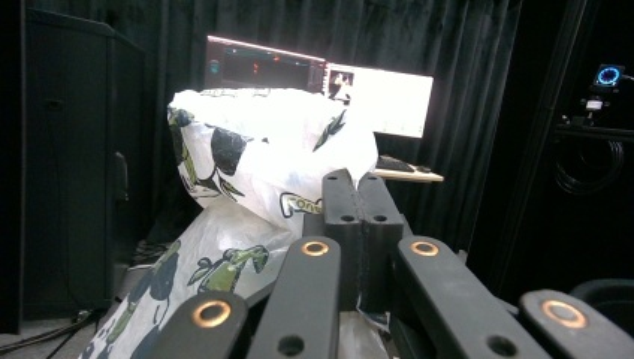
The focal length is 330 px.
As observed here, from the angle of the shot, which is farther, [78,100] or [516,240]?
[516,240]

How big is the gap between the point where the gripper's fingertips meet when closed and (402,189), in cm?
220.1

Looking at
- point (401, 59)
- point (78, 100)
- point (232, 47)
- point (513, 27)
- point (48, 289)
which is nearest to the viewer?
point (78, 100)

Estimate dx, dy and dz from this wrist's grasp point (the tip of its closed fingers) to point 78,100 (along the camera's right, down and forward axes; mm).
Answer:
(-831, -281, 991)

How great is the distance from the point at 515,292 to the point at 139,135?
1.918 metres

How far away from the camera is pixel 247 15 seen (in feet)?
5.767

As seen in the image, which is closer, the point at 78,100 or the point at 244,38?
the point at 78,100

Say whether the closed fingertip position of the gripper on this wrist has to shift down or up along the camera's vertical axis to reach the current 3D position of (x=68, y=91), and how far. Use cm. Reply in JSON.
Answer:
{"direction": "up", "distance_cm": 30.7}

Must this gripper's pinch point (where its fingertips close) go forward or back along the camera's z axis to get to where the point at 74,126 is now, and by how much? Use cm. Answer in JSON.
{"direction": "forward", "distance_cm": 100.4}

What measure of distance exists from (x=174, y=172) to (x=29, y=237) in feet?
2.604

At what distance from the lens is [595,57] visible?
46.70 inches

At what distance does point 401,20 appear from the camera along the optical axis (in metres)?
2.004

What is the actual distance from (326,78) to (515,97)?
2.939 ft

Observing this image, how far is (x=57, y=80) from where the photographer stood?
1.070 m

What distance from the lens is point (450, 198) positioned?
2407 millimetres

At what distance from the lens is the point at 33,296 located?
1.221 meters

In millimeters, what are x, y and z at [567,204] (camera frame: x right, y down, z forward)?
(996, 94, 1283)

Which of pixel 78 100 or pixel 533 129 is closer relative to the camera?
pixel 78 100

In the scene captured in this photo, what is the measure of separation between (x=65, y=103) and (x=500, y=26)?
8.154 ft

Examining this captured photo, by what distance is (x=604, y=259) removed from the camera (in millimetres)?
1169

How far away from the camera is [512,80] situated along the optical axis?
1282 millimetres

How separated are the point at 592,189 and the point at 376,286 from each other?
1508 millimetres

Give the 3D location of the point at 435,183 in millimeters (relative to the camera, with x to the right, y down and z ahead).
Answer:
(847, 19, 2324)

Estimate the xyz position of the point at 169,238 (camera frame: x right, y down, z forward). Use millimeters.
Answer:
(-903, 354, 1971)

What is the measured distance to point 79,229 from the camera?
1.203m

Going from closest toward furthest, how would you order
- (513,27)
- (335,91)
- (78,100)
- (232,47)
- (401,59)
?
(78,100) < (232,47) < (335,91) < (401,59) < (513,27)

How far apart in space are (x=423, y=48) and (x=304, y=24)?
2.615ft
